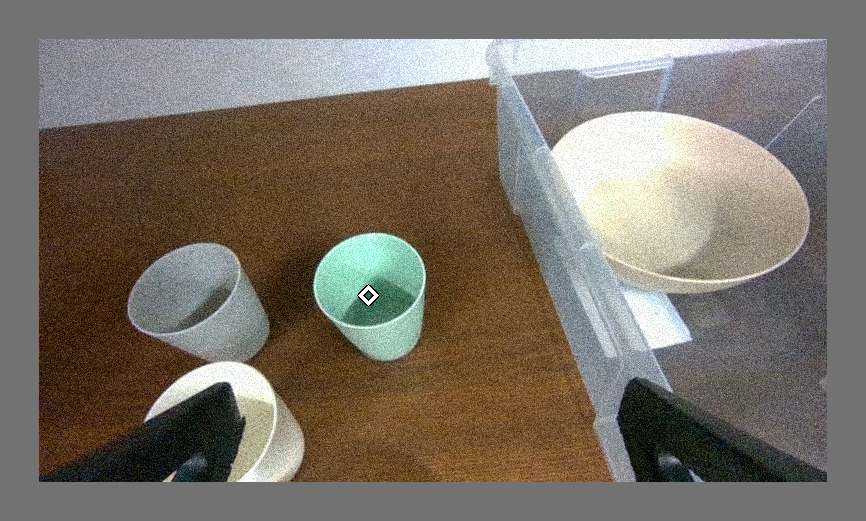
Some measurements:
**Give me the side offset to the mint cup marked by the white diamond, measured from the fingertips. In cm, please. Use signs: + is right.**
-5.5

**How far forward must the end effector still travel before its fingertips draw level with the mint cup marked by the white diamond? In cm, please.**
22.1

